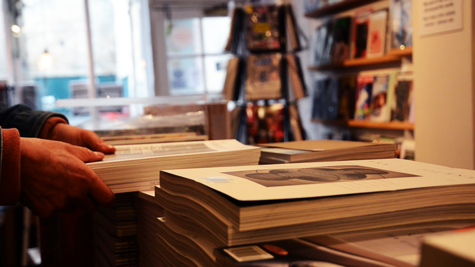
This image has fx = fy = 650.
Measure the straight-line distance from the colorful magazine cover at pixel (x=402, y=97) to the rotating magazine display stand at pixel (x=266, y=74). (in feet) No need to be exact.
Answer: around 4 ft
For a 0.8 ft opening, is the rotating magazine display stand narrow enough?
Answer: no
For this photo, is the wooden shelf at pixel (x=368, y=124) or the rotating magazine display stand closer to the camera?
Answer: the wooden shelf
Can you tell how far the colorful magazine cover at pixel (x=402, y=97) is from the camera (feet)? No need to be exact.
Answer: around 11 ft
